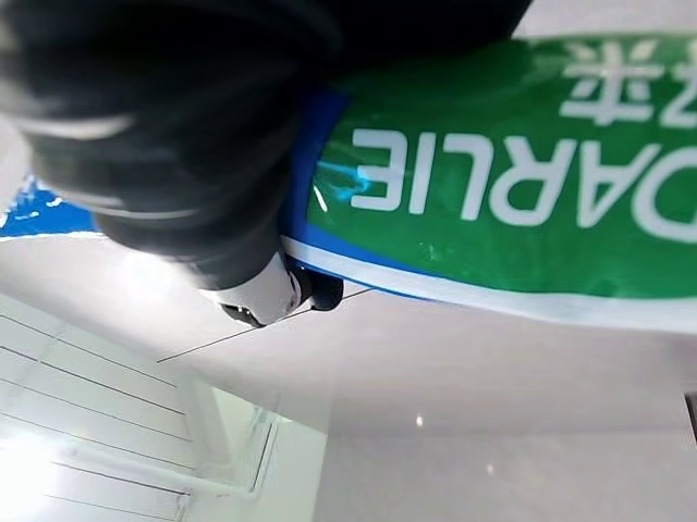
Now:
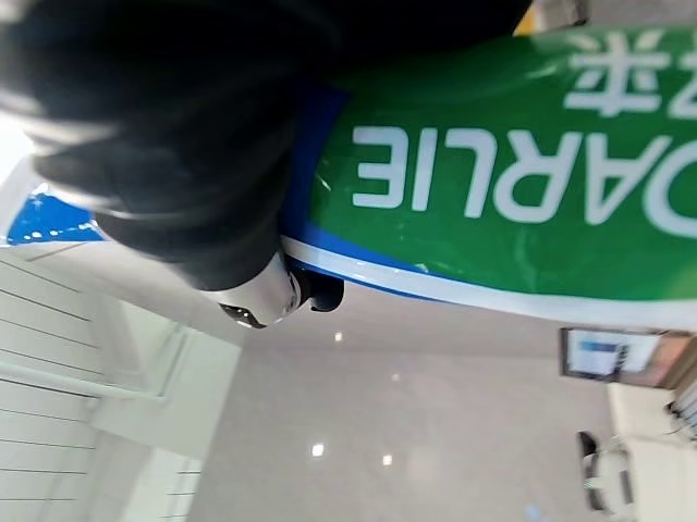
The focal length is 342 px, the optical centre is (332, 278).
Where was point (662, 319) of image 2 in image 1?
on the gripper
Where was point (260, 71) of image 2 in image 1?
on the gripper
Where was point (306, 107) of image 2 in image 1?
on the gripper
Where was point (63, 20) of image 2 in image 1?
on the gripper
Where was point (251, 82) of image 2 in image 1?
on the gripper
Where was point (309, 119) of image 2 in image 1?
on the gripper
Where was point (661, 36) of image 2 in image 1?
on the gripper
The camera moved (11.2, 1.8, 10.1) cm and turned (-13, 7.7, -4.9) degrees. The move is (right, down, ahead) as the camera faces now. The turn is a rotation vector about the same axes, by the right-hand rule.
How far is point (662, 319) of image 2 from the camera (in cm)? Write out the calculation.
Match in image 1: it moves with the camera, so can't triangulate
Depth by eye: about 7.2 cm
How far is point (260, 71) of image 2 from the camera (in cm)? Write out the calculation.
Match in image 1: it moves with the camera, so can't triangulate
Depth by eye: about 6.4 cm
